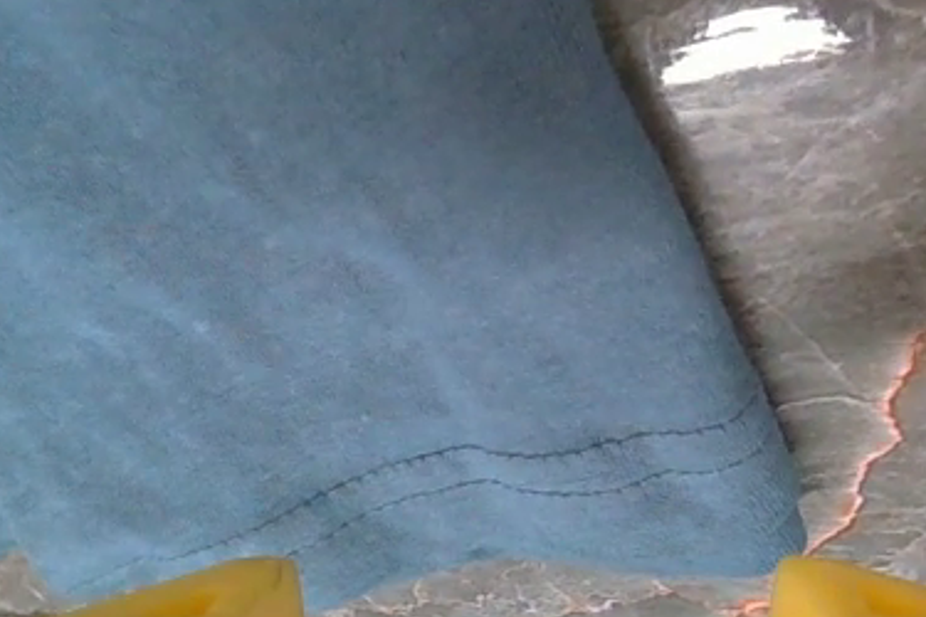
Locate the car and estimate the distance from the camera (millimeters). No car in view, so I can't say.
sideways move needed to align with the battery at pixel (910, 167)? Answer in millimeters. This photo doesn't show any battery.
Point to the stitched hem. (472, 480)
